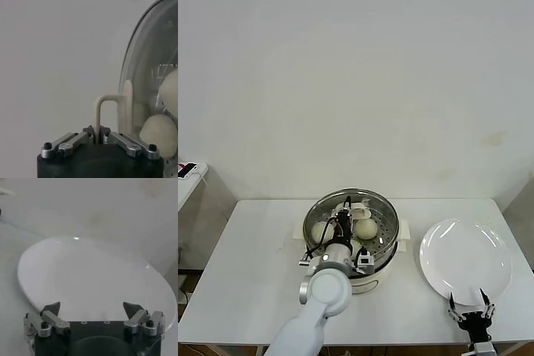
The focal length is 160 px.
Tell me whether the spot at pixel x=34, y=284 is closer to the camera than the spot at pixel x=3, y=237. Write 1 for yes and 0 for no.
1

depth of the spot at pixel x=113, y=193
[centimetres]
Close to 58.8 cm.

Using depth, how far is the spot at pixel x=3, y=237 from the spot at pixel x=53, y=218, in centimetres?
It's about 21.5 cm.

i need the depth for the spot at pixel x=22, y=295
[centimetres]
Roughly 25.0 cm from the viewpoint.

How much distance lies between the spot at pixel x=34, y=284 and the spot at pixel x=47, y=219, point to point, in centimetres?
About 39.7 cm apart.

